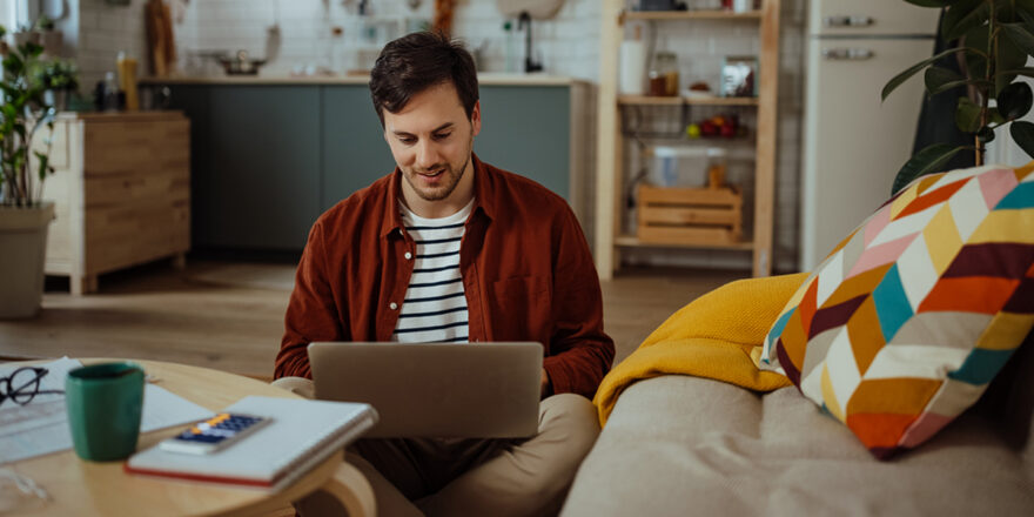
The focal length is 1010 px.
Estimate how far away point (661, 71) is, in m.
4.82
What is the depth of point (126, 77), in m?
4.89
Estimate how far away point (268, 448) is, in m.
1.03
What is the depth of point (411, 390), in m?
1.33
